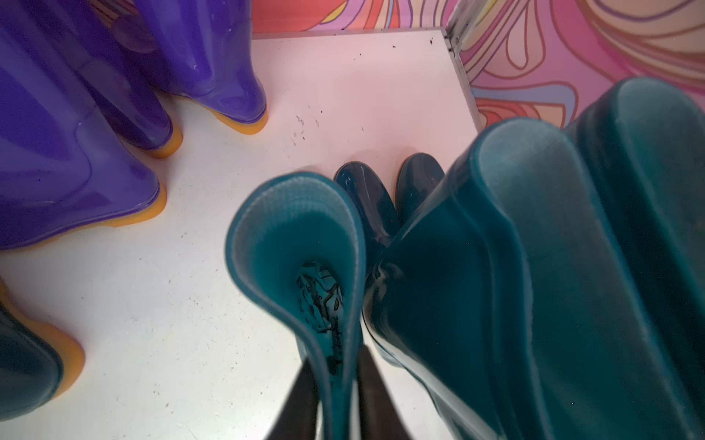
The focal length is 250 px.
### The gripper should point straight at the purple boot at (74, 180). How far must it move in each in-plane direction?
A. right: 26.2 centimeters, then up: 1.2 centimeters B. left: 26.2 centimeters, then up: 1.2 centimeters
B

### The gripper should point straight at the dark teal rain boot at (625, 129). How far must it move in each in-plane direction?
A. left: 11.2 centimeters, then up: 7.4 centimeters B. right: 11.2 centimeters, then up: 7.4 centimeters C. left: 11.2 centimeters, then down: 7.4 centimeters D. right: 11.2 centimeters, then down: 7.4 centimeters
B

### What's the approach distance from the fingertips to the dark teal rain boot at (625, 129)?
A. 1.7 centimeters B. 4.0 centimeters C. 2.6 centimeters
B

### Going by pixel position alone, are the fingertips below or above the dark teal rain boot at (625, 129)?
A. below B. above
A

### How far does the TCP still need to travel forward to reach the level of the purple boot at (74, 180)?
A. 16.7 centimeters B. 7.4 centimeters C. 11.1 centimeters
A

